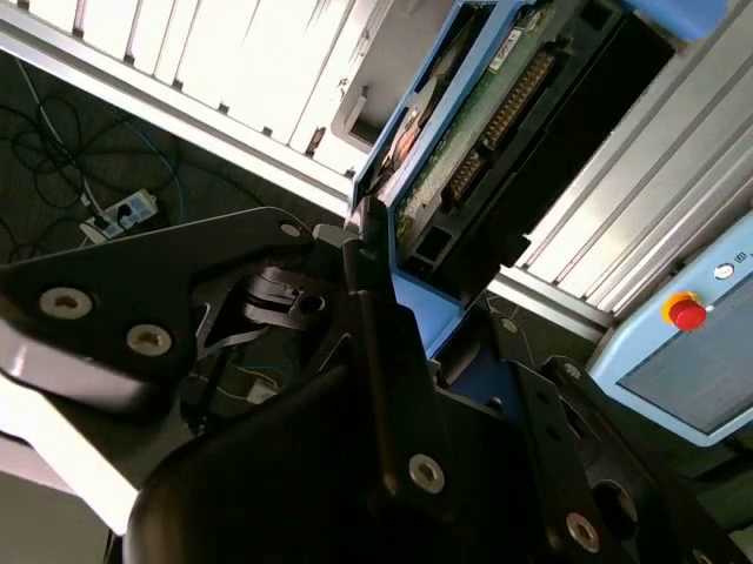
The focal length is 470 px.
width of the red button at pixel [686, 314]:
0.031 m.
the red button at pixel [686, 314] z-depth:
0.435 m.
